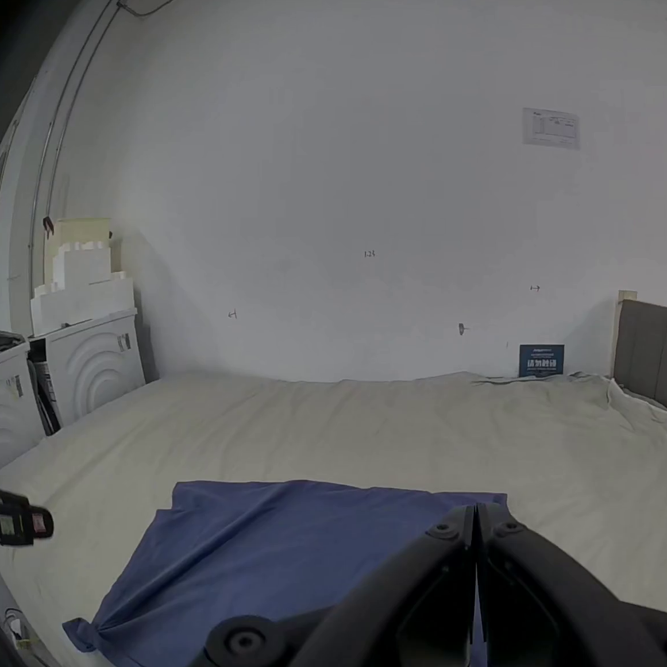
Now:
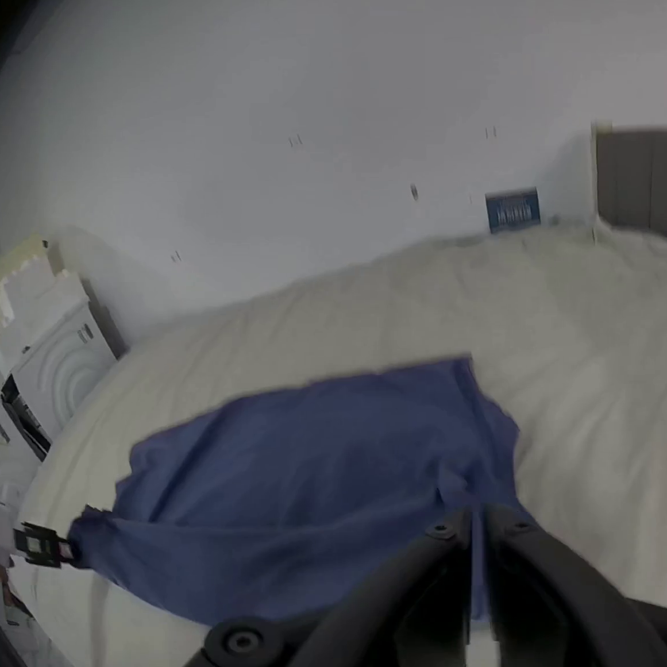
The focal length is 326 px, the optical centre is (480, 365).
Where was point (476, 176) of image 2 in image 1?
[514, 324]
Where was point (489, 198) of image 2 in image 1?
[523, 346]
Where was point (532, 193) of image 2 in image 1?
[560, 347]
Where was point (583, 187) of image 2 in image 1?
[604, 346]
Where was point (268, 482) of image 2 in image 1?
[332, 559]
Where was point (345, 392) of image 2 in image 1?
[405, 504]
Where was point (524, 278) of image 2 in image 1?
[547, 432]
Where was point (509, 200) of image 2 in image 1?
[539, 349]
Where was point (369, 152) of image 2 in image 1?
[431, 284]
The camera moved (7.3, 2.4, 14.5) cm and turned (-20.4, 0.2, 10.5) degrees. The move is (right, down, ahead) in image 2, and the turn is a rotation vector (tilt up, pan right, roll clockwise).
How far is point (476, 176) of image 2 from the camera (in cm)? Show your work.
Match in image 1: (514, 324)
Lens distortion: too large to triangulate
Depth ≈ 93.1 cm
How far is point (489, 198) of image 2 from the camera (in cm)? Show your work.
Match in image 1: (523, 346)
Lens distortion: too large to triangulate
Depth ≈ 97.8 cm
